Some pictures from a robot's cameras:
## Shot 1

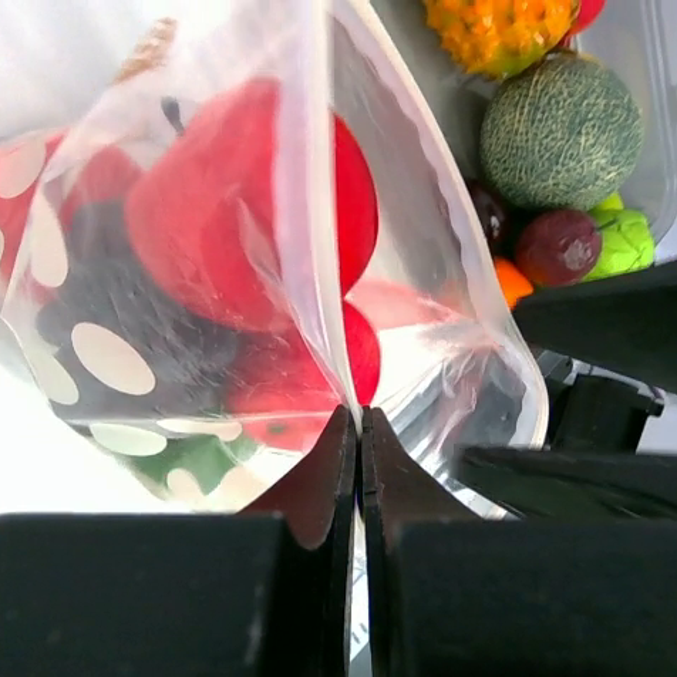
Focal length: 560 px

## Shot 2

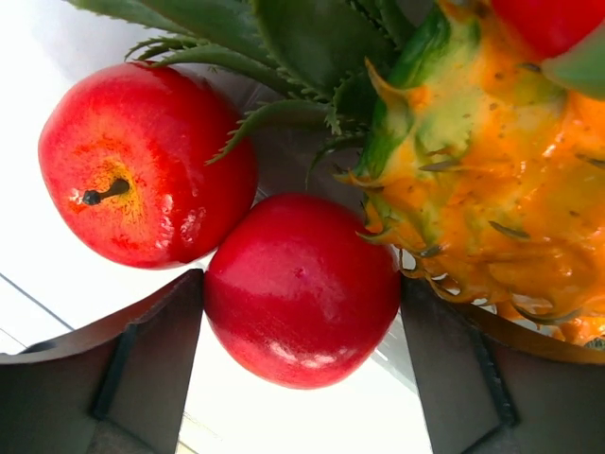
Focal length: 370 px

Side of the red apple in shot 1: right.
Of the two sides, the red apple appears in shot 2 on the left.
